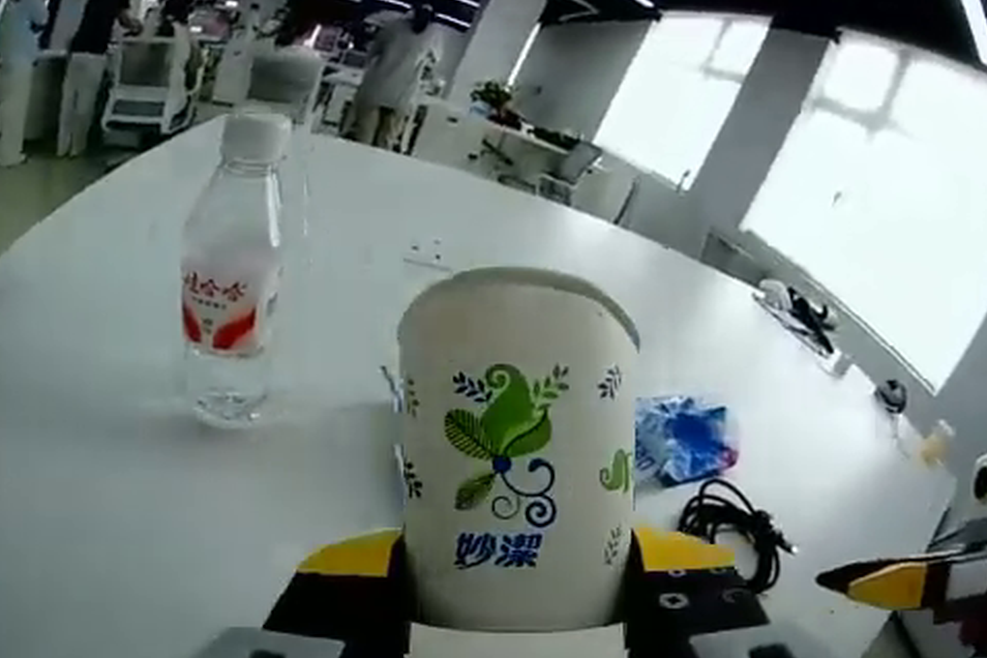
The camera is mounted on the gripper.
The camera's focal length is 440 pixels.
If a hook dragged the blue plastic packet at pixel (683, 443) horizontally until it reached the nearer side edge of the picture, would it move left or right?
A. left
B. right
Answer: B
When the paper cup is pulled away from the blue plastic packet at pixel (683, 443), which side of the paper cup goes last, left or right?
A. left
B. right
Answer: B
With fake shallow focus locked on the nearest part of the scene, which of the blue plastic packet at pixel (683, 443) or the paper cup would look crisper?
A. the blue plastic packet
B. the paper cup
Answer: B
